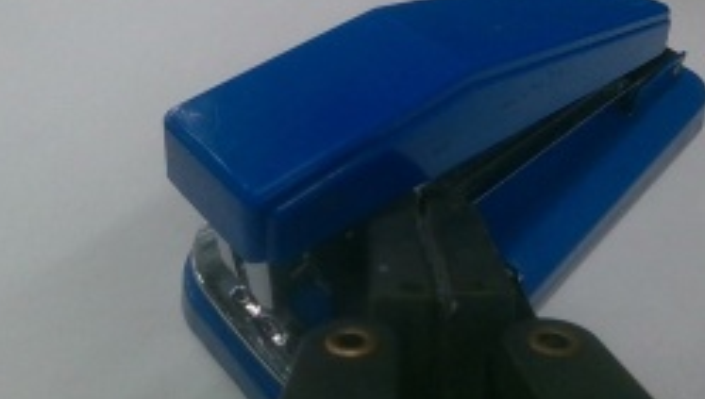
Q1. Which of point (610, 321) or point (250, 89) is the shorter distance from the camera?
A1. point (250, 89)

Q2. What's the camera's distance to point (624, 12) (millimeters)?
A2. around 114 mm

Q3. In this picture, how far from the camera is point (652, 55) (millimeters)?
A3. around 129 mm

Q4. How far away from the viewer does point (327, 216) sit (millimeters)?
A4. around 73 mm

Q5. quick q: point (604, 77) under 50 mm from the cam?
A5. no

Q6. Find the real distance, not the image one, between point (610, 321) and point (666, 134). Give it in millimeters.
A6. around 51 mm

